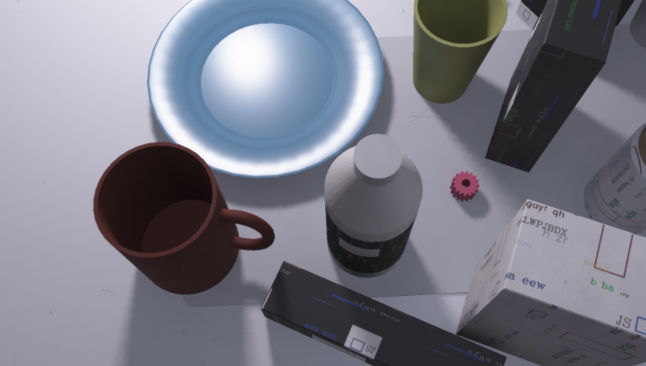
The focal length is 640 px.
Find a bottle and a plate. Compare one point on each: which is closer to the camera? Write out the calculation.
Bottle: at (371, 206), depth ≈ 41.5 cm
Plate: at (265, 82), depth ≈ 60.8 cm
Compare the depths: 41.5 < 60.8
Closer to the camera: bottle
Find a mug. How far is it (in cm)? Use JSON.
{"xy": [167, 213], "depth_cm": 55.9}
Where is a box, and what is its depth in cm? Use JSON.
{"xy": [365, 325], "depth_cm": 48.7}
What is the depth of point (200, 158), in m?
0.46
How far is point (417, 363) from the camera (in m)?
0.48
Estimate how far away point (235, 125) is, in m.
0.59
